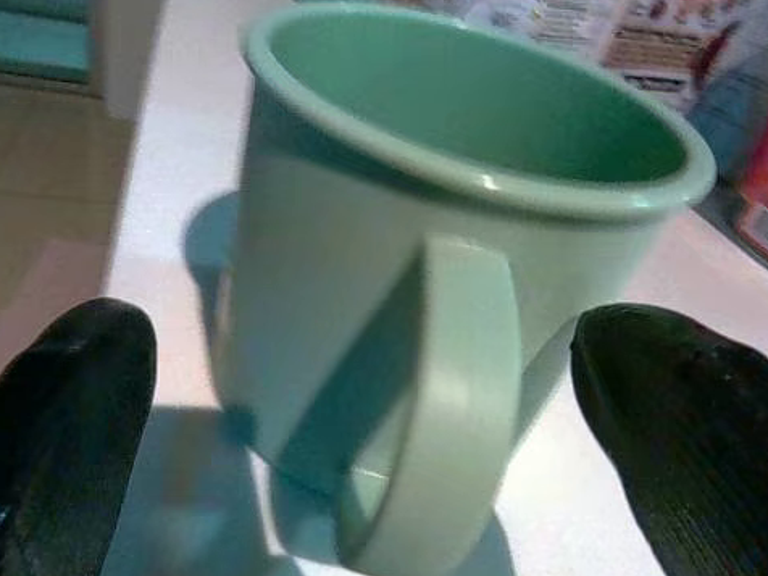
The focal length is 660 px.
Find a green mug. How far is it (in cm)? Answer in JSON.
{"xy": [455, 187], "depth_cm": 8.5}
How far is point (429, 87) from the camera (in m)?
0.15
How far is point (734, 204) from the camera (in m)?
0.29
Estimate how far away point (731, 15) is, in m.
0.24
